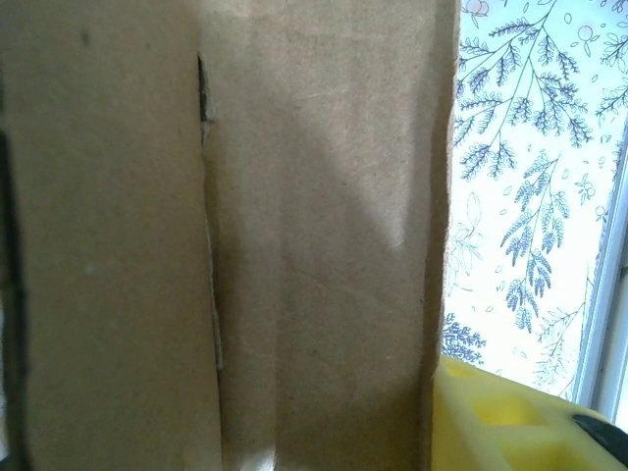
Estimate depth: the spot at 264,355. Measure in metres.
Roughly 0.075m from the viewpoint.
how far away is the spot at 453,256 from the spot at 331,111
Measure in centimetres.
Looks like 18.2cm.
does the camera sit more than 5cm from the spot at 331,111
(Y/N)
Y
